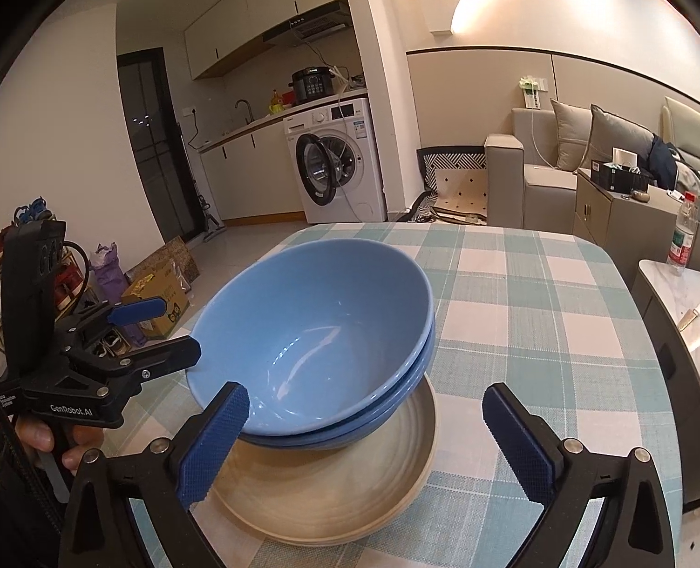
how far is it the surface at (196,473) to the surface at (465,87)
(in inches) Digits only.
87
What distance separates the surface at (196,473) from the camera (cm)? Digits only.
6
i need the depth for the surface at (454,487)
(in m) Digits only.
0.16
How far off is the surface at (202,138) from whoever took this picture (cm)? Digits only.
230
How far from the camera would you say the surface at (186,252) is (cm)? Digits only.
174
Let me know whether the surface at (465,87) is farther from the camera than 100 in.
no
